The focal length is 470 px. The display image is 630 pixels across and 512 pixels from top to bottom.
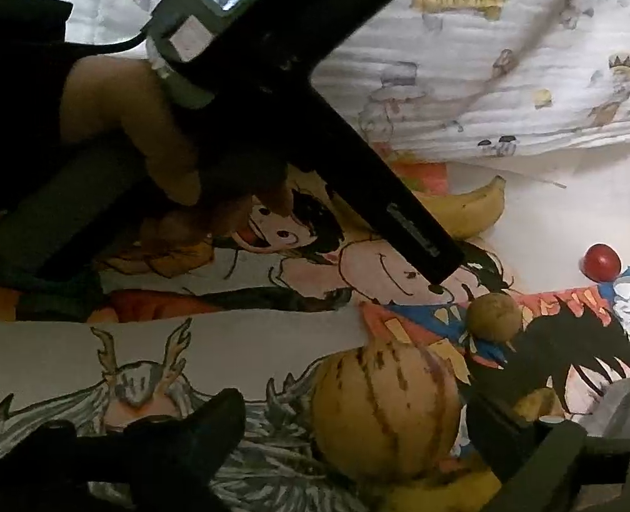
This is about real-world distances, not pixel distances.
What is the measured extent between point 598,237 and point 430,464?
37.0 cm

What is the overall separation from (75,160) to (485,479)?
17.4 centimetres

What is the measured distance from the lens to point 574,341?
25.4cm

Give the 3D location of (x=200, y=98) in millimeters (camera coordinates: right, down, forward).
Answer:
(-37, -50, 140)

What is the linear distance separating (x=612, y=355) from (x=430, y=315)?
13.1cm

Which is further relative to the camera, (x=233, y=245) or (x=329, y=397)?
(x=233, y=245)

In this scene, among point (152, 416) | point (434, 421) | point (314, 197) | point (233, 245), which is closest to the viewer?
point (434, 421)

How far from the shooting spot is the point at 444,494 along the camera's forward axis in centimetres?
13.0

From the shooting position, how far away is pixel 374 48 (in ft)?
0.87

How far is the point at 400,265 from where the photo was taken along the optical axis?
0.28 meters

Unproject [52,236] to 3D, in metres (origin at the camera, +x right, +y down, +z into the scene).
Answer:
(-0.093, -0.008, 0.147)

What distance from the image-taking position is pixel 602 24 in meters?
0.29

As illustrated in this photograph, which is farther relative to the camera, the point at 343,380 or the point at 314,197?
the point at 314,197

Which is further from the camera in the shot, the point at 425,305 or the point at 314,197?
the point at 314,197

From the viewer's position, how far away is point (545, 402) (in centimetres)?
16.8

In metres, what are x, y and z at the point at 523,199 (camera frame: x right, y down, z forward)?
(0.194, -0.055, 0.406)

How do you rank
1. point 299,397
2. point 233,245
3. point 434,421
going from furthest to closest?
1. point 233,245
2. point 299,397
3. point 434,421

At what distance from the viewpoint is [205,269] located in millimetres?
240

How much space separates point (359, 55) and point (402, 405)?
0.21 m

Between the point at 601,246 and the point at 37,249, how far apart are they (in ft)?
1.21

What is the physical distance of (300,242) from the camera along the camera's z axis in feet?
0.92

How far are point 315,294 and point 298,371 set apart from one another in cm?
5.8

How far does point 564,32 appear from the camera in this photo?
30.1cm
